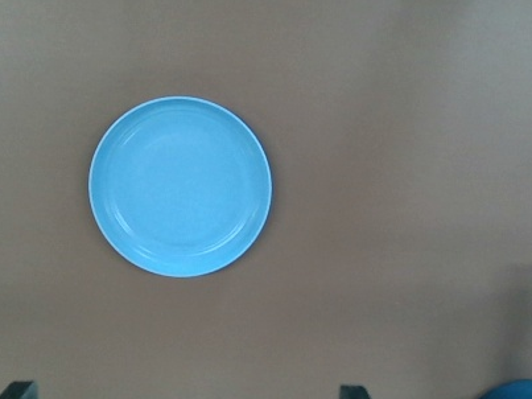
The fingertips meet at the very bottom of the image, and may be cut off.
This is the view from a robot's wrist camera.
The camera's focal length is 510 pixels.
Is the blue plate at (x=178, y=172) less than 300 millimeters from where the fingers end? no
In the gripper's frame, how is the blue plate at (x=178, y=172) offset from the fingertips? left by 39 millimeters, up by 55 millimeters, forward by 413 millimeters
